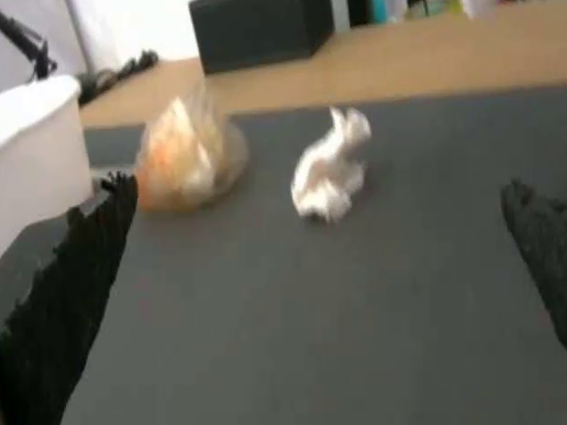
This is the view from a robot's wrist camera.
1. Using depth, how far is the tissue at x=330, y=169 from the point at x=343, y=95?
7.5 inches
2. Depth estimate for the tissue at x=330, y=169, please.
13.2 inches
3. I'd like the distance from the camera to the point at x=343, y=95.
19.9 inches
4. From the camera, how far is the point at x=274, y=311?
10.9 inches
5. What depth would a depth sensor at the camera report for the point at x=324, y=306?
10.7 inches
6. Report the depth value at the point at x=37, y=236.
3.6 inches
7. Judge whether the point at x=212, y=424 lies more than 4 inches away from the camera.
yes
